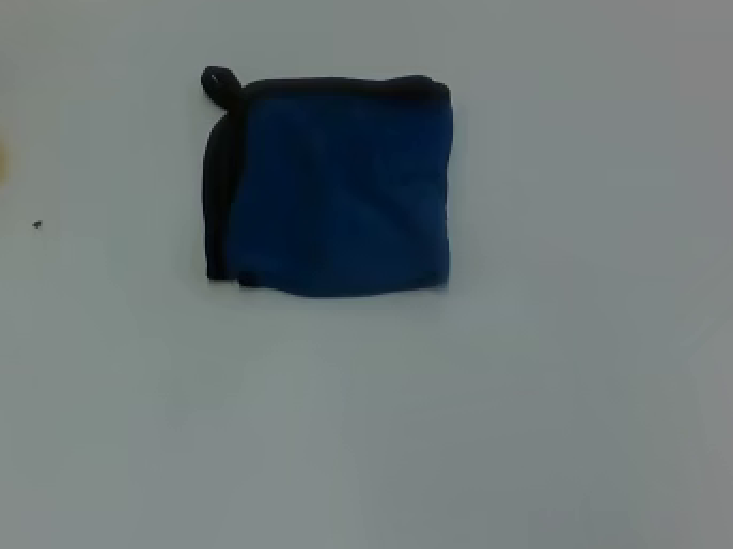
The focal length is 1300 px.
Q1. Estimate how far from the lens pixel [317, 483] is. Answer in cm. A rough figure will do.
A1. 51 cm

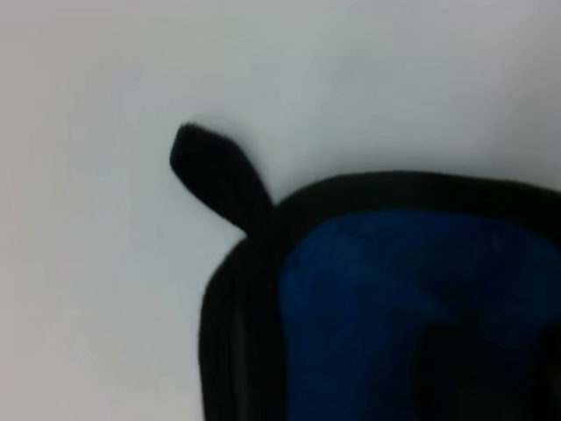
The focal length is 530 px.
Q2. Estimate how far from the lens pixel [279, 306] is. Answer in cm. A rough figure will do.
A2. 12 cm

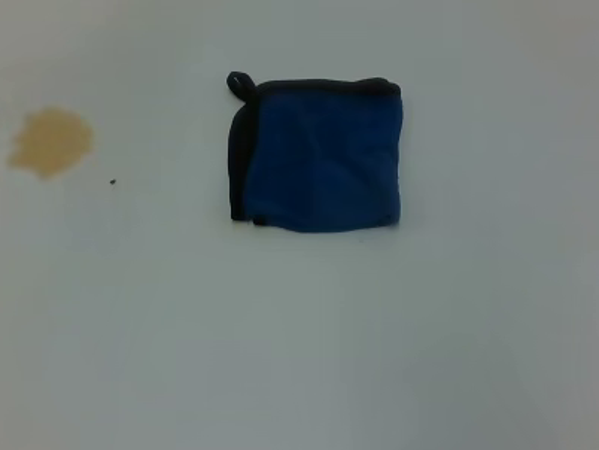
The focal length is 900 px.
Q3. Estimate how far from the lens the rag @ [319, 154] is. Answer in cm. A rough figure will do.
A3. 58 cm

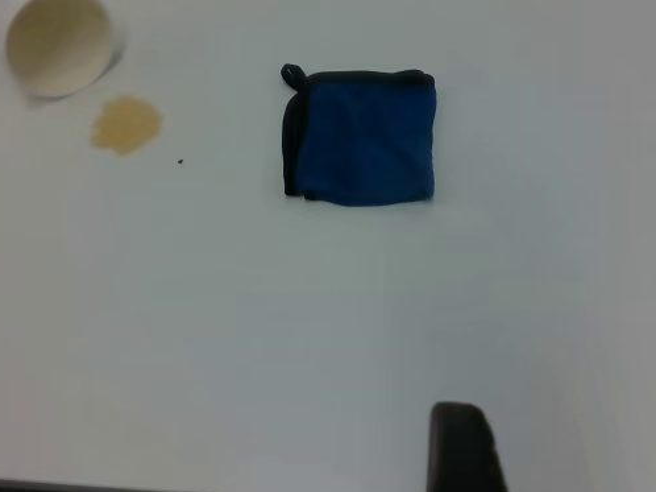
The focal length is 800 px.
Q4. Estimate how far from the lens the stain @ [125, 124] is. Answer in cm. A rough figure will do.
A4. 61 cm

